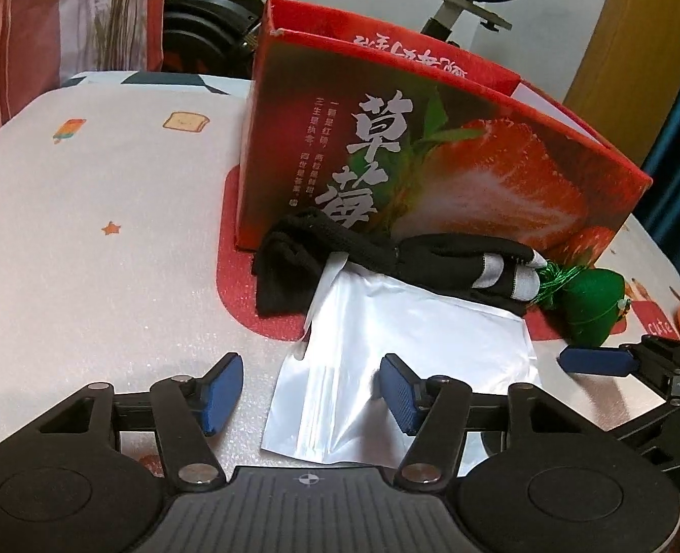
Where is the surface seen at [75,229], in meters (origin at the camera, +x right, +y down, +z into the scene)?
(-0.160, -0.028, 0.189)

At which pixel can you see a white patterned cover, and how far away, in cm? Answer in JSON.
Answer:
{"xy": [64, 234], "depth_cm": 18.3}

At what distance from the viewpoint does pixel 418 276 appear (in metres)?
0.210

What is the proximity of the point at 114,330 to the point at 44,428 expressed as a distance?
10.1 cm

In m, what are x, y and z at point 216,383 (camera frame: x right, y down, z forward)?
(-0.038, 0.034, 0.111)

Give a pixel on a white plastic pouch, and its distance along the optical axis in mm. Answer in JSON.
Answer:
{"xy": [398, 336], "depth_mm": 182}

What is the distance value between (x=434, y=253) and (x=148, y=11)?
68.6 centimetres

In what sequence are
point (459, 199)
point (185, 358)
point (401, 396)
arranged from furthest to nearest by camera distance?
point (459, 199)
point (185, 358)
point (401, 396)

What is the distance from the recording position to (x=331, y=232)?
18.9 cm

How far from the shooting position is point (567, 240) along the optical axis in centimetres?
25.6

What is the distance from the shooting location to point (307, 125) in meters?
0.168

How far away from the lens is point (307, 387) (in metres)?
0.161

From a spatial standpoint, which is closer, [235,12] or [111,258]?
[111,258]

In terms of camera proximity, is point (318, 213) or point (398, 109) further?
point (318, 213)

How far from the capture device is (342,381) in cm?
16.6

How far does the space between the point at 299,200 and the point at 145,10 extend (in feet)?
2.005

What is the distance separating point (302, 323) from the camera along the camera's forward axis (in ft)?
0.641

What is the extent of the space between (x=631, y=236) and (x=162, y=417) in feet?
2.204

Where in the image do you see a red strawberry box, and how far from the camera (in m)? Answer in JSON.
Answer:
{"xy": [444, 153], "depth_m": 0.189}

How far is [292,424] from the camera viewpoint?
0.499ft
